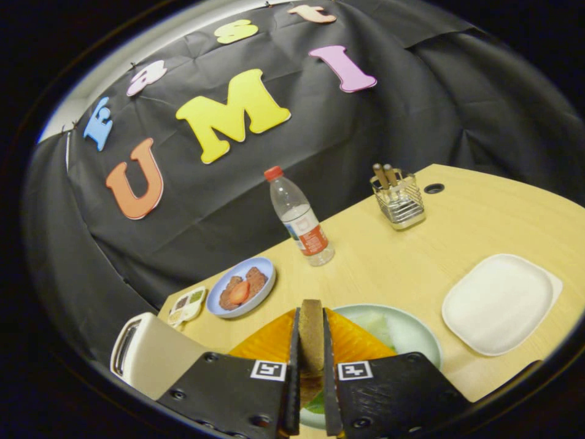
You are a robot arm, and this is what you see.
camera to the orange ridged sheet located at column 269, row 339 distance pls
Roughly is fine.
4 inches.

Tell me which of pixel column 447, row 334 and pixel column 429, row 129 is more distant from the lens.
Pixel column 429, row 129.

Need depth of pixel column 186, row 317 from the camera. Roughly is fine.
16 inches.

